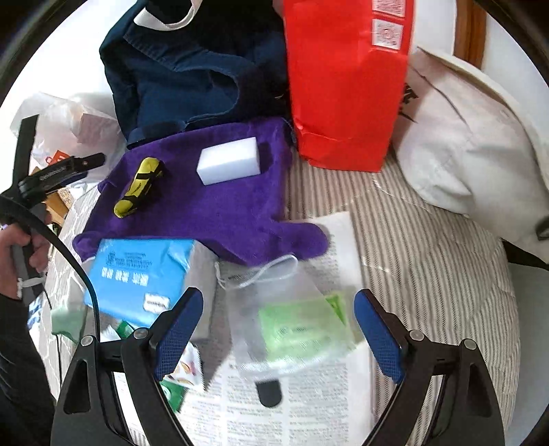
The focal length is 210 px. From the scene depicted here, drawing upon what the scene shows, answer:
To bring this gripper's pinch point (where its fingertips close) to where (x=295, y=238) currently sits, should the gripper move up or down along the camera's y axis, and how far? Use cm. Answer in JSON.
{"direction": "up", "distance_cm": 3.2}

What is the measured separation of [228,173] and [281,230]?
126 millimetres

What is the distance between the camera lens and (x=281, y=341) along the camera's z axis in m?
0.149

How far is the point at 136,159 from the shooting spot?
32.6cm

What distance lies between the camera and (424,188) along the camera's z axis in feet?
0.699

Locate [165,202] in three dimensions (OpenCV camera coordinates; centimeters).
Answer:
(-16.7, -4.4, 27.6)

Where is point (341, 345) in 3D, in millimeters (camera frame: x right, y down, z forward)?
(45, 81, 131)

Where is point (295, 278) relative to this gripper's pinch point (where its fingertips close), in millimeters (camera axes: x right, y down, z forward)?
(15, 7, 71)

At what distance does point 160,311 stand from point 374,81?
27.9cm

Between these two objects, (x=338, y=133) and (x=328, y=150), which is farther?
(x=328, y=150)

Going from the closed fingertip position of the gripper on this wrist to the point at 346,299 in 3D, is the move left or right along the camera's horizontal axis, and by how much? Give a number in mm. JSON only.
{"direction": "right", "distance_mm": 61}

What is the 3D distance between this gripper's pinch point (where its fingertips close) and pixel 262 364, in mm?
70

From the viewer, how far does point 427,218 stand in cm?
21.3

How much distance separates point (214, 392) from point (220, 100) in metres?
0.406

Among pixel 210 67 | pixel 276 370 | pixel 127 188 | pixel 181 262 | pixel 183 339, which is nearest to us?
pixel 183 339

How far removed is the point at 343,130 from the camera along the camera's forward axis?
0.206m

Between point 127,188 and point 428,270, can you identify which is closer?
point 428,270

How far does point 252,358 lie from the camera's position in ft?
0.501

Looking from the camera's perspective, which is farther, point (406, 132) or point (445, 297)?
point (406, 132)

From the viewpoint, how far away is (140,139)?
302 millimetres

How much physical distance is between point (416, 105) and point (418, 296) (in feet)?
0.749

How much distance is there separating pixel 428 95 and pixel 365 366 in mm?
309

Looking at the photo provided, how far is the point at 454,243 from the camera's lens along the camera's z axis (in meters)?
0.191

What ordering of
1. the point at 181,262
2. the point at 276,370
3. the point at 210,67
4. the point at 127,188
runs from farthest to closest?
the point at 127,188
the point at 210,67
the point at 181,262
the point at 276,370

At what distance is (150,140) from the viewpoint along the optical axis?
31.5 centimetres

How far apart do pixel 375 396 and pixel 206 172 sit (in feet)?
1.028

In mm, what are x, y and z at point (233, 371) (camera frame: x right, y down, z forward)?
(-43, 129, 163)
